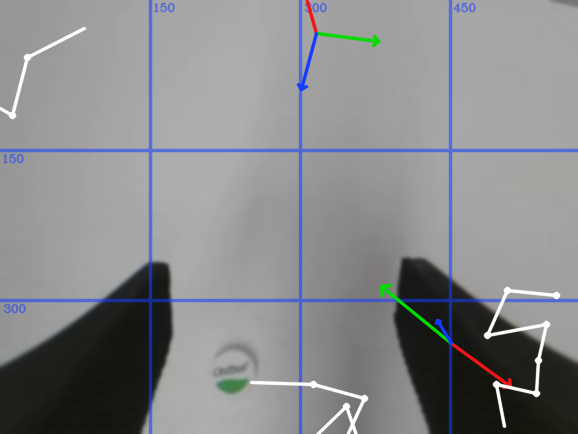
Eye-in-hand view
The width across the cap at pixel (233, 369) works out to 3.1 centimeters.
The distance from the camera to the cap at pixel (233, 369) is 30.0 centimeters.
